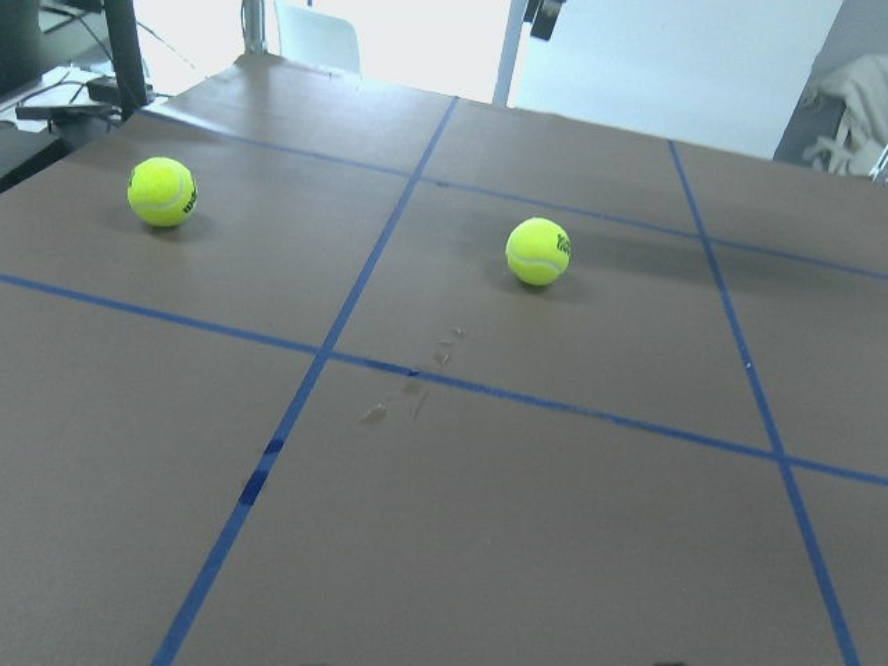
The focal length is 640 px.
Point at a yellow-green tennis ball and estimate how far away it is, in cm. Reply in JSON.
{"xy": [161, 190], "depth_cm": 64.9}
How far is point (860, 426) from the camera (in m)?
0.59
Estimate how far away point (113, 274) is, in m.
0.60
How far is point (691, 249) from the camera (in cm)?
84.1
